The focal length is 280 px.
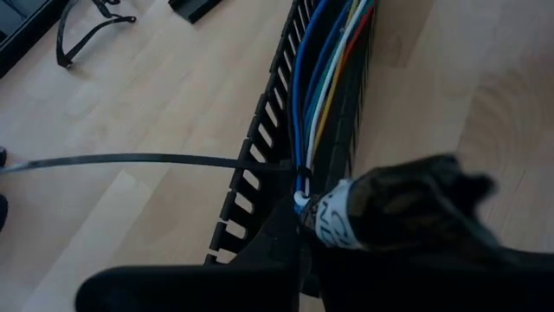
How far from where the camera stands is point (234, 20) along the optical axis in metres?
0.266

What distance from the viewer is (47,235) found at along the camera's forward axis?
8.38 inches

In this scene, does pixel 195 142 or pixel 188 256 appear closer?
pixel 188 256

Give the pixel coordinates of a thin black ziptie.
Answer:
(299, 169)

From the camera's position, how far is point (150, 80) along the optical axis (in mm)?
263

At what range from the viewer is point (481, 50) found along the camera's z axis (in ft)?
0.570

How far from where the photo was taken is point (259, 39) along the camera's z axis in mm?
242

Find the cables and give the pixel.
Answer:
[325,78]

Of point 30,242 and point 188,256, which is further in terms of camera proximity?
point 30,242

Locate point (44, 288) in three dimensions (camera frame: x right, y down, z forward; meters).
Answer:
(-0.162, 0.089, 0.191)

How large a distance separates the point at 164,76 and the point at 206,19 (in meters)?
0.075

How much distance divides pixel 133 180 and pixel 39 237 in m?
0.087

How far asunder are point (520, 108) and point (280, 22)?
18.4 cm

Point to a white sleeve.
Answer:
[333, 221]

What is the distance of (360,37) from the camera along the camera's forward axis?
0.172 meters

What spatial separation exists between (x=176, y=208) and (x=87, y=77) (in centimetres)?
21.2

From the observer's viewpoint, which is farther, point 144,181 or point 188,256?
point 144,181

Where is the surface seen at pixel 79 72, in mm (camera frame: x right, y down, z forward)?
(-222, -96, 309)

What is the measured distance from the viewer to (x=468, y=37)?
18.1 centimetres

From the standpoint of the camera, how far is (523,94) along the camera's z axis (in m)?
0.154
